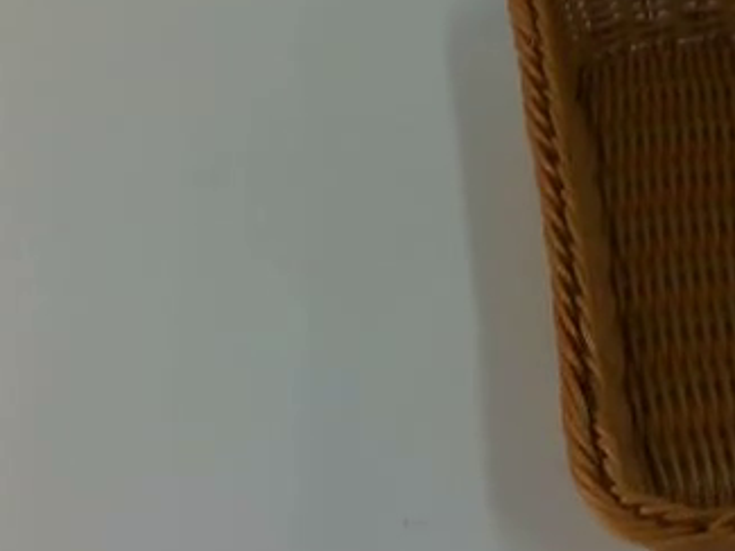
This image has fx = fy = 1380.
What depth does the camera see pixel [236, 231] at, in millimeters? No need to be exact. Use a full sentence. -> Looking through the camera, pixel [236, 231] is about 576 mm away.
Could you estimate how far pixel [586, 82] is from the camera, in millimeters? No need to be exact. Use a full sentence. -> The range from the camera to pixel [586, 82] is 599 mm.
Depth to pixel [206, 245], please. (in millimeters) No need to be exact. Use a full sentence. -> The distance from the camera to pixel [206, 245] is 573 mm.
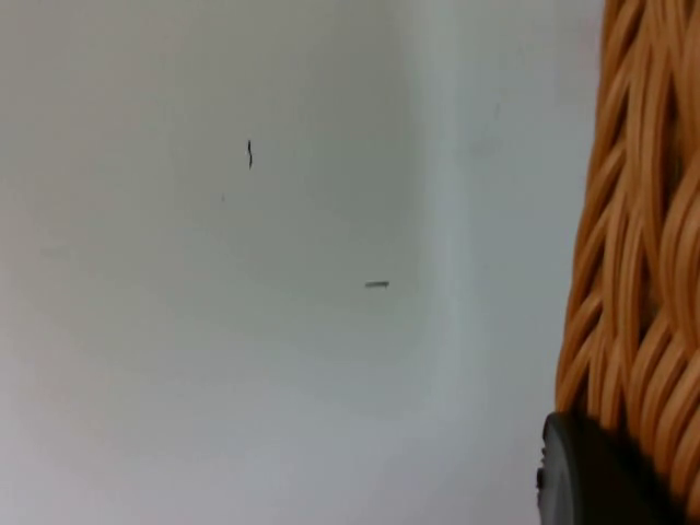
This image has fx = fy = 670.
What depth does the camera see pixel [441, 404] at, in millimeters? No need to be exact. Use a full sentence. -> Looking through the camera, pixel [441, 404] is about 405 mm away.
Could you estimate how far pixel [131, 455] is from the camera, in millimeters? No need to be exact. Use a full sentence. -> The range from the camera to pixel [131, 455] is 343 mm.
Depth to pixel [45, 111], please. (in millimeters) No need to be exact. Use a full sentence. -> The distance from the camera to pixel [45, 111] is 315 mm.
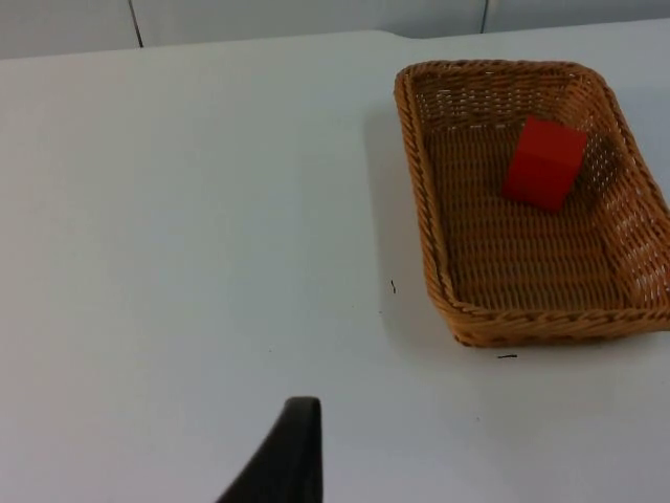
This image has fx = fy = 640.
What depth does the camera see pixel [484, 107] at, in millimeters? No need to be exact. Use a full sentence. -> Looking through the camera, pixel [484, 107] is about 603 mm away.
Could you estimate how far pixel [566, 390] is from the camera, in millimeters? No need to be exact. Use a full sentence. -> The range from the camera to pixel [566, 390] is 445 mm.
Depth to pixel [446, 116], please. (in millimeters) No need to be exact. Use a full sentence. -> The distance from the camera to pixel [446, 116] is 605 mm.
